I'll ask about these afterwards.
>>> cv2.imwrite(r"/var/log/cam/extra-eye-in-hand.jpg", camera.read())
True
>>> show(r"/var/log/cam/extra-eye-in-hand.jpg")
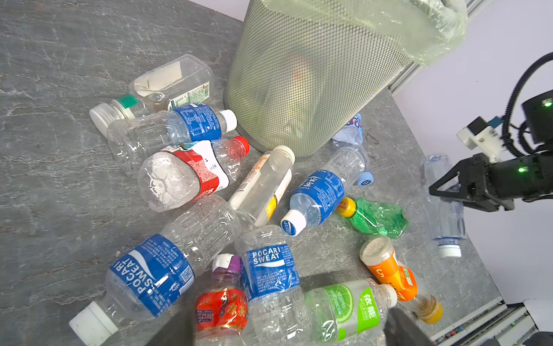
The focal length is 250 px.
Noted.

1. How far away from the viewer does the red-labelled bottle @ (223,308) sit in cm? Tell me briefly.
Approximately 24.3 centimetres.
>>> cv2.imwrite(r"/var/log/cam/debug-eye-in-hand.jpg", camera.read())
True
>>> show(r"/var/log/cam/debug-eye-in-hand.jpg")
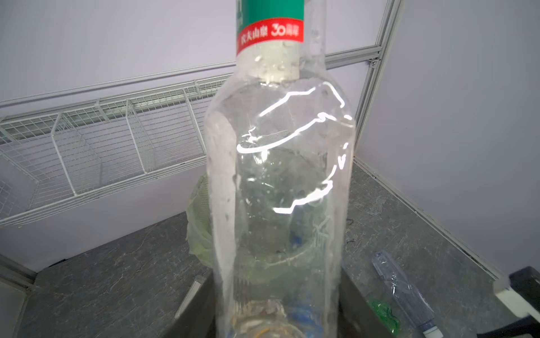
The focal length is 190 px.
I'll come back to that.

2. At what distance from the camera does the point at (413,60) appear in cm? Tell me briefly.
About 59.7 centimetres.
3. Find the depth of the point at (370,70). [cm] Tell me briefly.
About 70.4 centimetres.
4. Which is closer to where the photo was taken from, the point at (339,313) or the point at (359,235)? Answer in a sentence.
It's the point at (339,313).
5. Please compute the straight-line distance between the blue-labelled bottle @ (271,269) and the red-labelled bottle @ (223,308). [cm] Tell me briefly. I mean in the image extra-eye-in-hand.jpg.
Around 6.1 centimetres.
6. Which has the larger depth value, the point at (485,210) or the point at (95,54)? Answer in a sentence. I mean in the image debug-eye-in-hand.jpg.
The point at (485,210) is deeper.
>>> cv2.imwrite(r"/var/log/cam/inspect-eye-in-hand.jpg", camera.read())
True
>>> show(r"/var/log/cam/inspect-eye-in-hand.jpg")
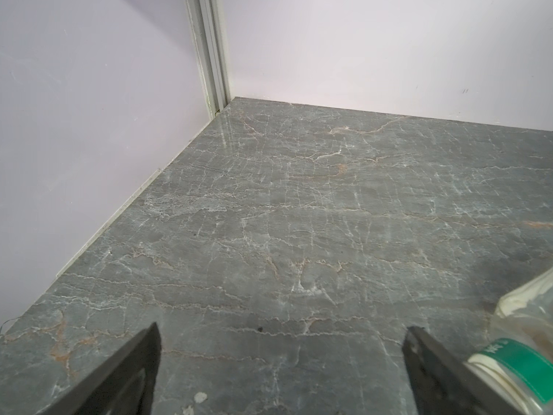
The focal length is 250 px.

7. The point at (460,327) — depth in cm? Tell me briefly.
Roughly 17.9 centimetres from the viewpoint.
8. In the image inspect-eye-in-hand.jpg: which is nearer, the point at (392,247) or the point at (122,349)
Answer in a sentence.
It looks like the point at (122,349) is nearer.
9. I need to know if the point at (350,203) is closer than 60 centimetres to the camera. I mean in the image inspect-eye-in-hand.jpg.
Yep.
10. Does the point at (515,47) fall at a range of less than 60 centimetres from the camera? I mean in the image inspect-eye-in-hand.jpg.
Yep.
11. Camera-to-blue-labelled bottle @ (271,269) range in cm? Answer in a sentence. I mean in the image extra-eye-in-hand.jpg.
It's about 27.4 centimetres away.
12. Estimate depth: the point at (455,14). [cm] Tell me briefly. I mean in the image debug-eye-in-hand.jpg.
48.5 centimetres or so.
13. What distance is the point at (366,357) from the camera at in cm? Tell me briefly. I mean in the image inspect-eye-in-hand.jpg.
About 17.0 centimetres from the camera.
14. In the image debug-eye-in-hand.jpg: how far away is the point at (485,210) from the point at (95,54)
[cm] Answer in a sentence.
My estimate is 101.8 centimetres.
